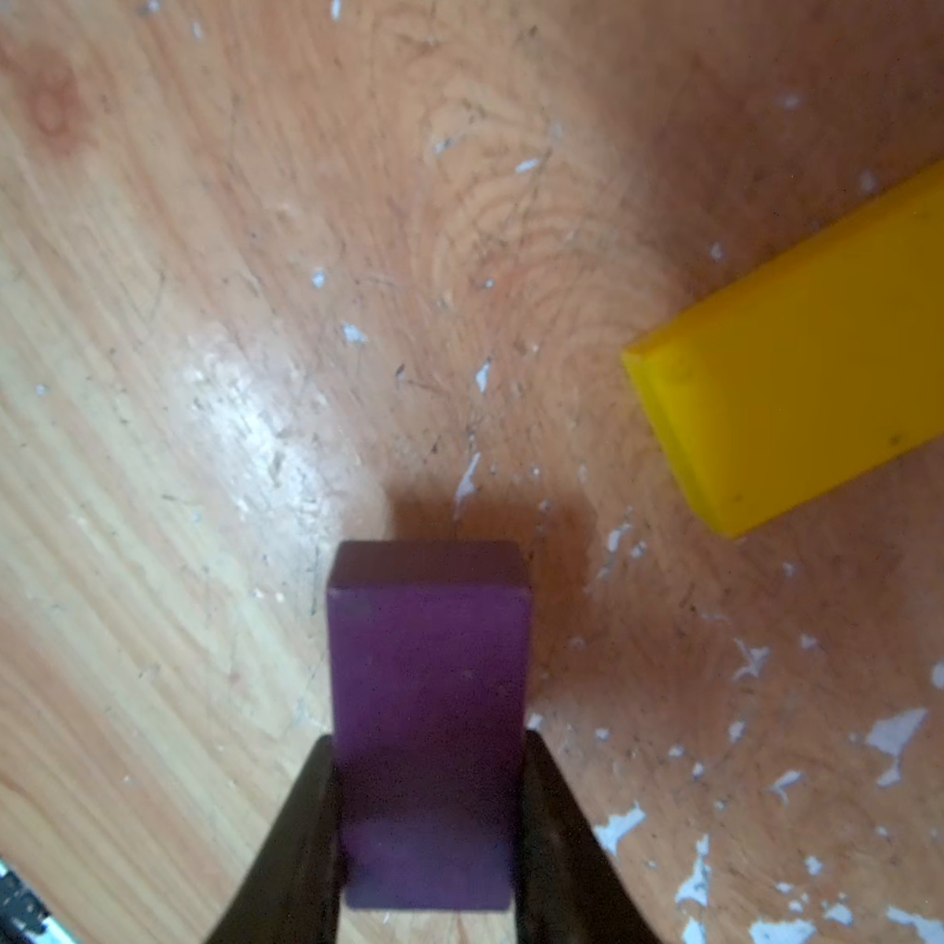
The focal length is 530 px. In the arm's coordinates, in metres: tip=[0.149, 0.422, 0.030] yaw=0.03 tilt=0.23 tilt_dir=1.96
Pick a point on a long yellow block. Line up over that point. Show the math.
Long yellow block: at (890, 318)
Spot straight below the gripper: (432, 765)
Gap right in the image ≈ 0.063 m
Gap up in the image ≈ 0.072 m
Image right, in the arm's axes = (cos(yaw), sin(yaw)) = (cos(0.03), sin(0.03)) = (1.000, 0.030)
Image up, in the arm's axes = (-sin(yaw), cos(yaw)) = (-0.030, 1.000)
Move = gap right × image right + gap up × image up = 0.063 × (1.000, 0.030) + 0.072 × (-0.030, 1.000) = (0.061, 0.074) m
Target = tip + move = (0.149, 0.422) + (0.061, 0.074) = (0.210, 0.496) m
Distance to move = √(0.061² + 0.074²) = 0.096 m
Lined up before the move (within 0.02 m)? 0.096 ≥ 0.02, so no
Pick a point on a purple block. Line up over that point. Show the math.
Purple block: at (429, 695)
Spot straight below the gripper: (432, 765)
Gap right in the image ≈ 0.001 m
Gap up in the image ≈ 0.022 m
Image right, in the arm's axes = (cos(yaw), sin(yaw)) = (cos(0.03), sin(0.03)) = (1.000, 0.030)
Image up, in the arm's axes = (-sin(yaw), cos(yaw)) = (-0.030, 1.000)
Move = gap right × image right + gap up × image up = 0.001 × (1.000, 0.030) + 0.022 × (-0.030, 1.000) = (0.000, 0.022) m
Target = tip + move = (0.149, 0.422) + (0.000, 0.022) = (0.149, 0.444) m
Distance to move = √(0.000² + 0.022²) = 0.022 m
Lined up before the move (within 0.02 m)? 0.022 ≥ 0.02, so no
